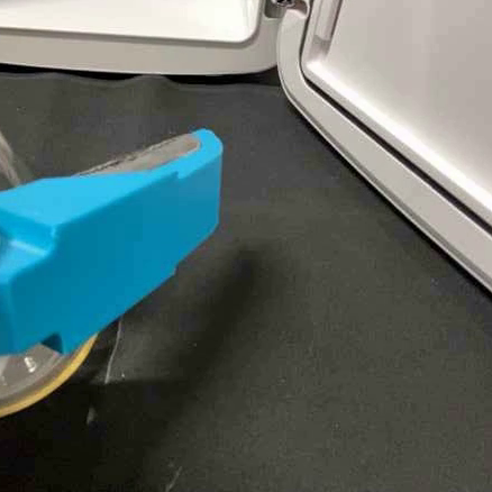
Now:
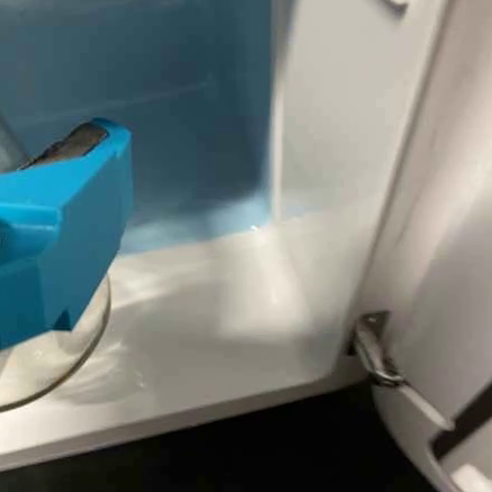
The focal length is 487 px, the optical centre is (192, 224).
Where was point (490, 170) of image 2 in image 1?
out of view
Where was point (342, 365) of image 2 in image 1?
[262, 28]
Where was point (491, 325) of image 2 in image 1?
out of view
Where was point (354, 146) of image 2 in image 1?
out of view
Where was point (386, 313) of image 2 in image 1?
out of view
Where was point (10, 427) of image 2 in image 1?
[41, 24]
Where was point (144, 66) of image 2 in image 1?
out of view
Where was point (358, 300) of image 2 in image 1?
out of view
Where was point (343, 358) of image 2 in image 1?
[263, 18]
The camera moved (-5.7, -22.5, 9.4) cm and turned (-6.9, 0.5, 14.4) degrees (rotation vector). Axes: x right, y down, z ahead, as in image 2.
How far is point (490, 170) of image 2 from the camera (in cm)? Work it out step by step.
Match in image 1: out of view, so can't triangulate
Depth by eye ~ 10.0 cm
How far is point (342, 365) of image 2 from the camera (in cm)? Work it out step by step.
Match in image 1: (262, 28)
Lens distortion: small
Corrected for the turn = (262, 28) rotated by (6.9, -0.5, -14.4) degrees = (200, -55)
Disparity in y = -55 - 365 = -420 px
Pixels from centre = -55 - 224 = -279 px
Depth = (focal length * move down - pixels from centre * move ahead) / disparity = (487 * (-22.5) - (-279) * 9.4) / (-420) = (-10957.5 - (-2622.6)) / (-420) = -8334.9 / (-420) = 19.8 cm
